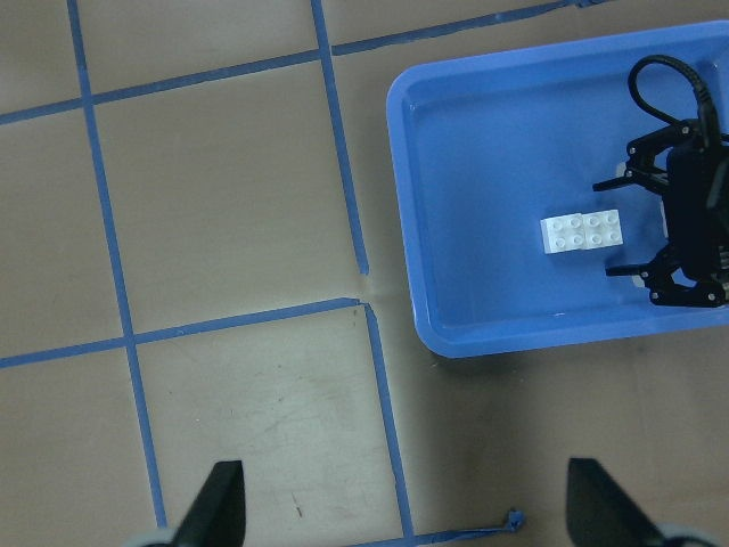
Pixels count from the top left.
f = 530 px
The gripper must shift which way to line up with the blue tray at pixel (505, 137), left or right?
right

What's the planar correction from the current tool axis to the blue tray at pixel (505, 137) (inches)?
right: 4.7 inches, up: 6.0 inches

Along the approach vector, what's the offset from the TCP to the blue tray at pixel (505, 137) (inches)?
14.1 inches

